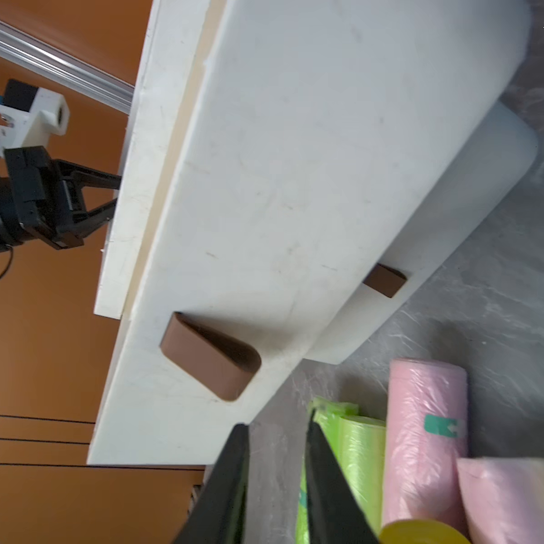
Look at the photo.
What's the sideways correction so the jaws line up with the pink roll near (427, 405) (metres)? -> Right by 0.095 m.
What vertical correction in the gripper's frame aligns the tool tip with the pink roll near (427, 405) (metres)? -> Down by 0.072 m.
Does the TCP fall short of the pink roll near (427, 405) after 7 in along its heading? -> No.
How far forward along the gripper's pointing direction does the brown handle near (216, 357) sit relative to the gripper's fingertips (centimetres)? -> 2.4 cm.
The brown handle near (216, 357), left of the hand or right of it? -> Left.
